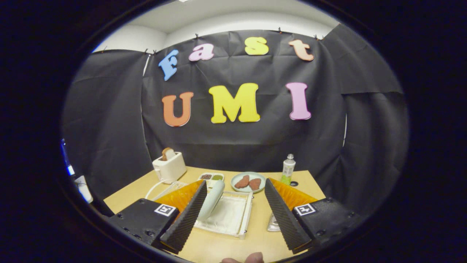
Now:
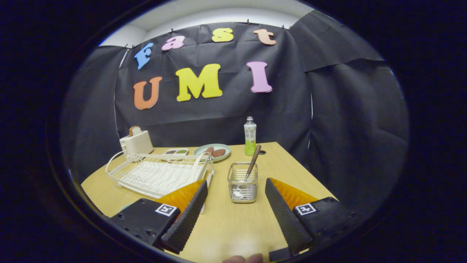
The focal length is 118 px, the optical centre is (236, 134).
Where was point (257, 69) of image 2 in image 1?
[296, 92]
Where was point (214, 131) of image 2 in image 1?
[250, 156]
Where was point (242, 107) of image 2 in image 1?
[280, 135]
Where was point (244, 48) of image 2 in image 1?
[281, 64]
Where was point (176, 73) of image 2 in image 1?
[210, 90]
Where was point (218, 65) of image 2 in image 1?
[255, 85]
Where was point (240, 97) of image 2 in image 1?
[279, 123]
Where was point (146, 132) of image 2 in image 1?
[179, 154]
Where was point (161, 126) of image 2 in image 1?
[194, 146]
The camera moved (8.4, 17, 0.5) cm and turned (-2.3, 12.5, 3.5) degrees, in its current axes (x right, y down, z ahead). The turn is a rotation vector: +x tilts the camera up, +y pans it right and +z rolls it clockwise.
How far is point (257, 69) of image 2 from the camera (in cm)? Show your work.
Match in image 1: (296, 92)
Lens distortion: too large to triangulate
Estimated depth ≈ 75.4 cm
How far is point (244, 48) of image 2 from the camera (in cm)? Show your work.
Match in image 1: (281, 64)
Lens distortion: too large to triangulate
Estimated depth ≈ 70.5 cm
